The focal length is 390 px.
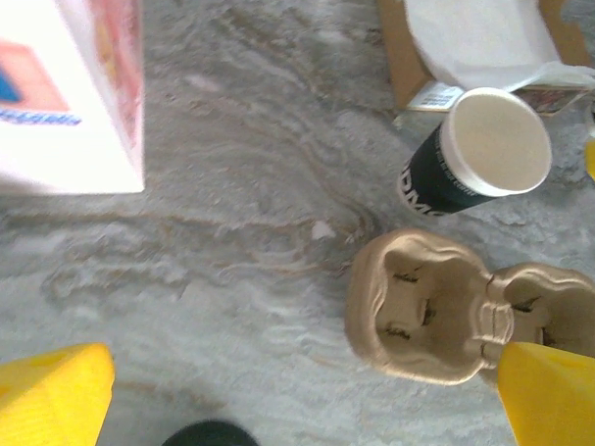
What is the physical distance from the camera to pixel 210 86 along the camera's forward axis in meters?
0.365

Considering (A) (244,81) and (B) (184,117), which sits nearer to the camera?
(B) (184,117)

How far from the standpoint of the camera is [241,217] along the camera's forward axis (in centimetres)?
33.6

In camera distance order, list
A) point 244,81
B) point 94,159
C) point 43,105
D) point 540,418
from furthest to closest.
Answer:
point 244,81 > point 94,159 > point 43,105 > point 540,418

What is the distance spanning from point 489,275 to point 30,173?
0.346m

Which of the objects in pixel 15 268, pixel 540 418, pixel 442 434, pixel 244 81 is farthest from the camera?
pixel 244 81

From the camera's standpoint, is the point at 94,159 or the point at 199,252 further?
the point at 199,252

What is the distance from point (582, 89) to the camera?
1.307ft

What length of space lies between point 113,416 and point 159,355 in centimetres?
5.0

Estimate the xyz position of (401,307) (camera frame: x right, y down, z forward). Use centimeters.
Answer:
(8.5, 6.9, 31.5)

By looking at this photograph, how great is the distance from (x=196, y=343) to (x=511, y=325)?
24.2cm

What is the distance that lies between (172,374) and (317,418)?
11.9 cm

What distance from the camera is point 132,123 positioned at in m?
0.295

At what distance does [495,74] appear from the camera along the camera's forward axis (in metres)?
0.343

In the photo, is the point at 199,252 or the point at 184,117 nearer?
the point at 199,252

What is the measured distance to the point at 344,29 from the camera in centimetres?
42.2

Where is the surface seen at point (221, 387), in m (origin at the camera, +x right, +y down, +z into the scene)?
(-0.059, 0.127, 0.295)

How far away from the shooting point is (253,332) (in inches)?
12.28

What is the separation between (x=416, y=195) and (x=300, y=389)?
195 mm

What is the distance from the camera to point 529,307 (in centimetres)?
33.8

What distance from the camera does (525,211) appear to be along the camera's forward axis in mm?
410

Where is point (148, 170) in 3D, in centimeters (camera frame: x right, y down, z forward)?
(-12.8, -4.5, 32.9)

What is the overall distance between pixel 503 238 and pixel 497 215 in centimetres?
2.5
